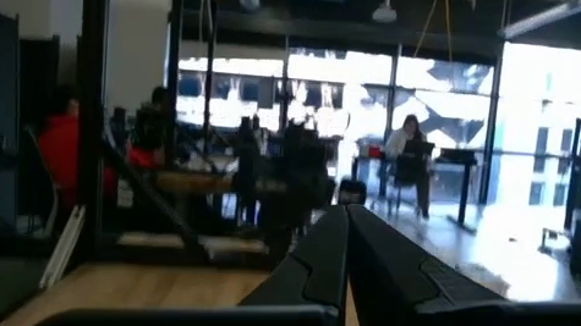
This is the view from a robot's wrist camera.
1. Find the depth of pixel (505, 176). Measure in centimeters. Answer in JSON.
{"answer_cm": 455.8}
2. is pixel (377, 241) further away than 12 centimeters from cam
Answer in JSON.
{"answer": false}
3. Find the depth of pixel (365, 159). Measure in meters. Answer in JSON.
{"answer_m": 4.502}
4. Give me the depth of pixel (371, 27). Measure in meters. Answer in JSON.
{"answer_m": 4.562}
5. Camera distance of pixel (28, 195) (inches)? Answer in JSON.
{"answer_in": 134.5}
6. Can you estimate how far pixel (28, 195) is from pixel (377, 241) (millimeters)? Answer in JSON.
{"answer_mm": 3993}
